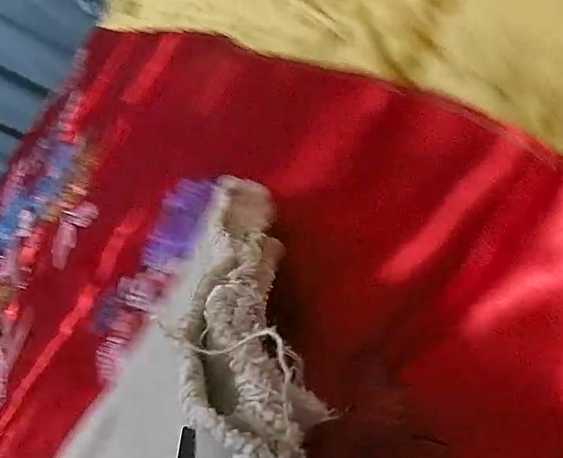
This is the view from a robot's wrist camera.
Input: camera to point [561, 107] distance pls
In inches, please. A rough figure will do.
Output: About 5 in.
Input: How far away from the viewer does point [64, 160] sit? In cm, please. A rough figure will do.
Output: About 73 cm.
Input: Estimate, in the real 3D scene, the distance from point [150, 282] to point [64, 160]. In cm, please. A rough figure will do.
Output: About 53 cm.
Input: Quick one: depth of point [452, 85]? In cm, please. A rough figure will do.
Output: About 18 cm.
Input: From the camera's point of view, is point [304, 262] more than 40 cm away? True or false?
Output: False.
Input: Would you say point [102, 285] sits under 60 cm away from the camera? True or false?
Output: True.
